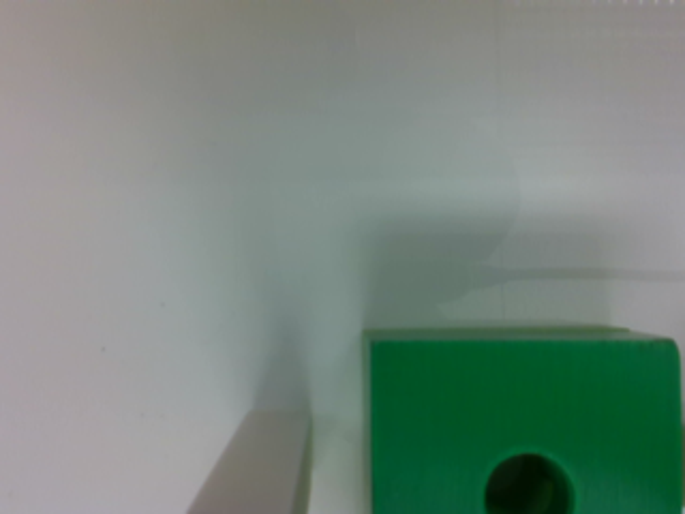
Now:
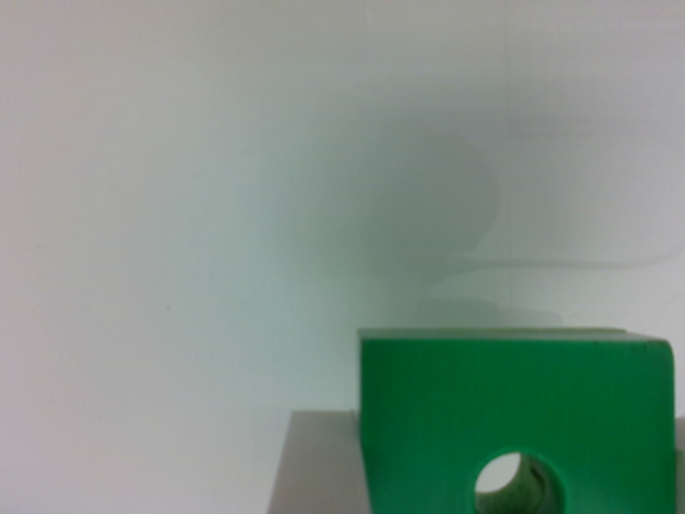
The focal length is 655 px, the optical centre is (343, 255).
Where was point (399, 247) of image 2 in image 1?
[414, 268]
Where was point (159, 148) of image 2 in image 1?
[95, 137]
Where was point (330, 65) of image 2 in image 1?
[324, 28]
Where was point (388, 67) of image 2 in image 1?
[400, 32]
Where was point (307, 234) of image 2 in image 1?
[292, 251]
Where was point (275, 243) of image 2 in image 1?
[250, 263]
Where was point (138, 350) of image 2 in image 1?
[65, 406]
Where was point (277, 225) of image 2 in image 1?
[253, 240]
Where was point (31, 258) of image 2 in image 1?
out of view
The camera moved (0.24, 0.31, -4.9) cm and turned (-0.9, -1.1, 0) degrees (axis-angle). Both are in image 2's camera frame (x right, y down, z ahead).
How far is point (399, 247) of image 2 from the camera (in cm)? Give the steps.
Match in image 1: (414, 268)
Lens distortion: small
Without the rotation = (414, 268) rotated by (0.9, 1.1, 0) degrees = (427, 258)
Shift in x = 427 - 399 = 28 px
Pixels from centre = 427 - 343 = 84 px
Depth = (focal length * move right - pixels from centre * move ahead) / shift = (655 * 0.24 - 84 * (-4.9)) / 28 = (157.2 - (-411.6)) / 28 = 568.8 / 28 = 20.3 cm
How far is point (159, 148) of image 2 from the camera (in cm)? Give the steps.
Match in image 1: (95, 137)
Lens distortion: small
Without the rotation = (95, 137) rotated by (0.9, 1.1, 0) degrees = (109, 127)
Shift in x = 109 - 159 = -50 px
Pixels from centre = 109 - 343 = -234 px
Depth = (focal length * move right - pixels from centre * move ahead) / shift = (655 * 0.24 - (-234) * (-4.9)) / (-50) = (157.2 - 1146.6) / (-50) = -989.4 / (-50) = 19.8 cm
